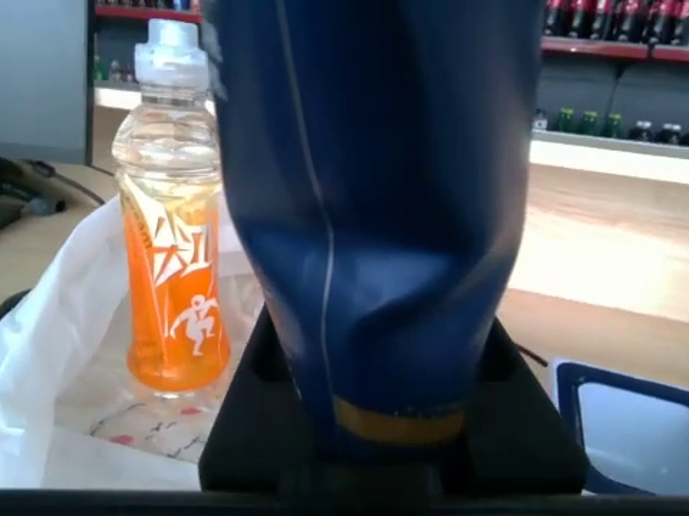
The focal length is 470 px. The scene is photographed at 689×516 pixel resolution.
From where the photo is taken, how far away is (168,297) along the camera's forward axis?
277mm

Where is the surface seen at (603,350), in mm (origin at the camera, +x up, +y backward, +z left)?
(-86, -441, -239)

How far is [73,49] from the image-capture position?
1.543ft

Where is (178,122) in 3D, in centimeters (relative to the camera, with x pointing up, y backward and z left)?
(7.3, -25.2, 9.0)

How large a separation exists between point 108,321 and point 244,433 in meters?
0.280

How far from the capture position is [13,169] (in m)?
0.643

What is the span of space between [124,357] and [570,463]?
313 mm

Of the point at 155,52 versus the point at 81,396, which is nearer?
the point at 155,52

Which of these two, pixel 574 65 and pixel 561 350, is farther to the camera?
pixel 574 65

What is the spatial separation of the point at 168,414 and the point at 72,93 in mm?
363

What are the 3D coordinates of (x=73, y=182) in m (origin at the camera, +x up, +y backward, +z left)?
(0.104, -0.639, 0.375)

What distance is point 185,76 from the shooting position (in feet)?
0.814

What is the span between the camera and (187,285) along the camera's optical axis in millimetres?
280

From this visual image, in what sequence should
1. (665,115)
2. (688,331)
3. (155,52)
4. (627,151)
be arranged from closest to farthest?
(155,52) → (627,151) → (688,331) → (665,115)

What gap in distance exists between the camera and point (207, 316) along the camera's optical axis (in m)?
0.298

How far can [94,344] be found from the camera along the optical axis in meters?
0.300

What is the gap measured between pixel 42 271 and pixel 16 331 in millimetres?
262

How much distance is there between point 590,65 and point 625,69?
10.4cm

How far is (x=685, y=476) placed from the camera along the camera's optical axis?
0.227 meters

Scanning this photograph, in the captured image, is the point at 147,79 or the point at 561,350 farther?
the point at 561,350

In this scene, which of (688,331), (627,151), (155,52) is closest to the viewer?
(155,52)

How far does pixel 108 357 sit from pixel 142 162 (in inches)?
5.68

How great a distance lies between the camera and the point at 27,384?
9.42 inches
